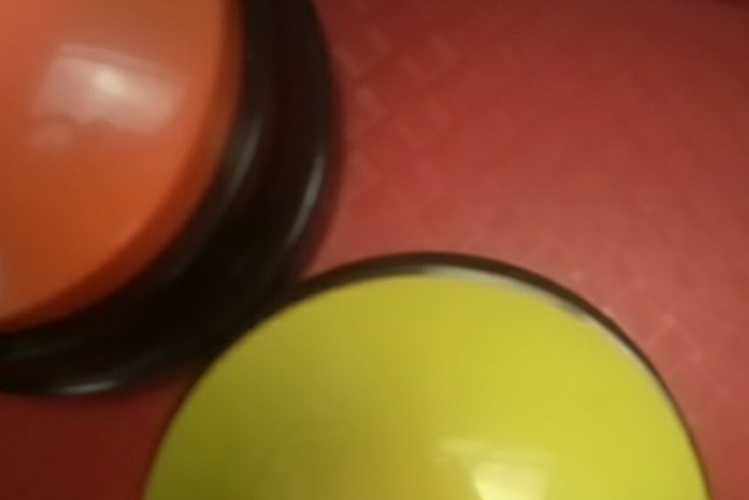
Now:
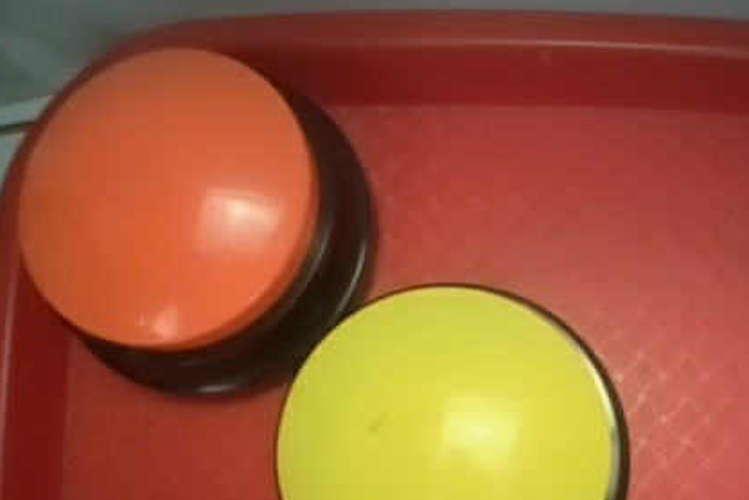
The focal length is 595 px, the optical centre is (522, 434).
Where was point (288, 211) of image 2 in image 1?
[186, 88]
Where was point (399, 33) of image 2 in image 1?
out of view
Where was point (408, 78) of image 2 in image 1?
out of view
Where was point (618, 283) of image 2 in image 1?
[698, 273]
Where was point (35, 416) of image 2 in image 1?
out of view
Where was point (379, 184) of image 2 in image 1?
[352, 67]
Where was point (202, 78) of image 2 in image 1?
out of view
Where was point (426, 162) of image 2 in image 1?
[430, 43]
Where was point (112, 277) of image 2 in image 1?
out of view
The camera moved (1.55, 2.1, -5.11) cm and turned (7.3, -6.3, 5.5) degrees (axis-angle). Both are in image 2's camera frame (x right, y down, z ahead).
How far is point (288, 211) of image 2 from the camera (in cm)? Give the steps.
Match in image 1: (186, 88)
Lens distortion: too large to triangulate
Depth by eye ≈ 12.5 cm
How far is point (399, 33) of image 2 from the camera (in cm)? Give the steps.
Match in image 1: out of view, so can't triangulate
Depth by eye ≈ 14.5 cm
